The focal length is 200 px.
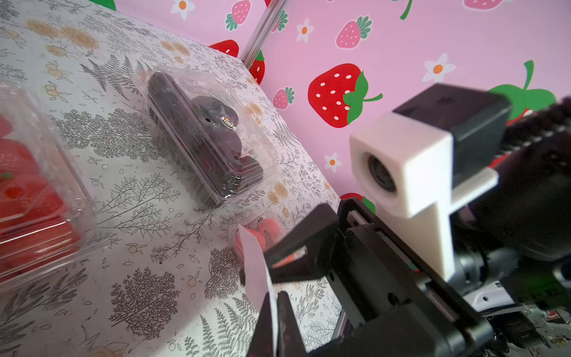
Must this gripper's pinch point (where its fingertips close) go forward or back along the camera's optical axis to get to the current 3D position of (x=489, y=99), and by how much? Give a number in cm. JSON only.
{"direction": "back", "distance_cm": 2.0}

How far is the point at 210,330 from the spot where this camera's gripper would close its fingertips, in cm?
17.0

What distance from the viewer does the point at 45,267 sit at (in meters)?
0.162

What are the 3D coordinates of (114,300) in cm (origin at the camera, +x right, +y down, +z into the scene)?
(-14.9, 9.8, 18.1)

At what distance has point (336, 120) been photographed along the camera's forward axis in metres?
0.625

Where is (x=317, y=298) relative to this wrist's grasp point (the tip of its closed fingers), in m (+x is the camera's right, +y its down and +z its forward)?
(0.065, 0.127, 0.237)

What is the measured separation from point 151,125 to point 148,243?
0.177 m

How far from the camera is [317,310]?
319 mm

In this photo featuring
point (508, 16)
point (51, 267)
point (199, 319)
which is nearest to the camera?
point (51, 267)

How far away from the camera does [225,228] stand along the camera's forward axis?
293 mm

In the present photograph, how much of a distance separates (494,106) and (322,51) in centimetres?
64.7

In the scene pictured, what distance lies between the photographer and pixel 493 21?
41.4cm

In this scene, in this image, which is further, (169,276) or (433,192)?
(169,276)

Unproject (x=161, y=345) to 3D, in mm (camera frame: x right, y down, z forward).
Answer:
(-109, 139, 185)

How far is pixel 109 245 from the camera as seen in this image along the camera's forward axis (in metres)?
0.199

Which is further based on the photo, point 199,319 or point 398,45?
point 398,45

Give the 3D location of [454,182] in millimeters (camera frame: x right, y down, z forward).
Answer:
(71, -1, 81)

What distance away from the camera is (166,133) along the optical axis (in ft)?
0.880

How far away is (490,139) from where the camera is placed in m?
0.076

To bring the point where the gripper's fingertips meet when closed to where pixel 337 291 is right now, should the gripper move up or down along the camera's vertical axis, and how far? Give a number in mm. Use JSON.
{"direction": "down", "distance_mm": 23}

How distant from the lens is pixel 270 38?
697mm

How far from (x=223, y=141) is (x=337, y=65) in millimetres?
498

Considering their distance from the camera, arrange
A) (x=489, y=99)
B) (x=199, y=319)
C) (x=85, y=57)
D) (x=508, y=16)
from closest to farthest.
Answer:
(x=489, y=99) → (x=199, y=319) → (x=85, y=57) → (x=508, y=16)

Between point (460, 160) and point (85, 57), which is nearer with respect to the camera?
point (460, 160)

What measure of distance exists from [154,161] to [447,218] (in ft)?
1.032

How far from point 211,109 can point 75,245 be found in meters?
0.207

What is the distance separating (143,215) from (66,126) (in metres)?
0.131
